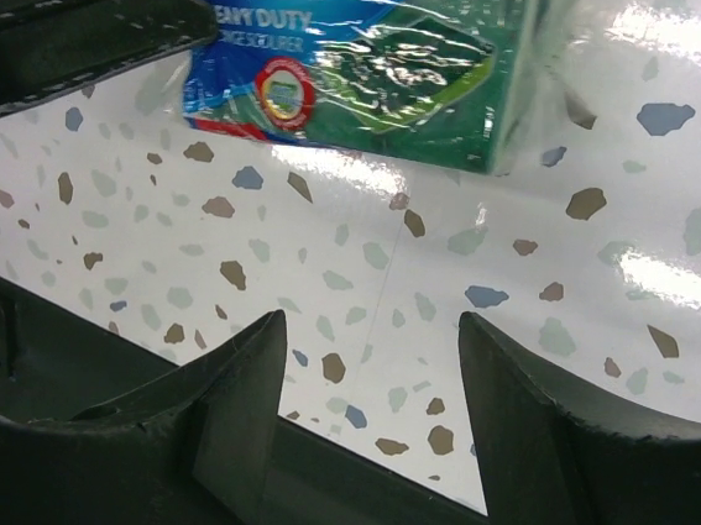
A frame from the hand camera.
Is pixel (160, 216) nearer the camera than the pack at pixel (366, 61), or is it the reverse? The pack at pixel (366, 61)
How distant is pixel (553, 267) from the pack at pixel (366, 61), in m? 0.121m
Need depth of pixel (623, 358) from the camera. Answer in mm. 210mm
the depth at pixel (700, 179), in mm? 178mm
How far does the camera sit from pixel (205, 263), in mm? 286mm
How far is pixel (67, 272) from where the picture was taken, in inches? 13.2in
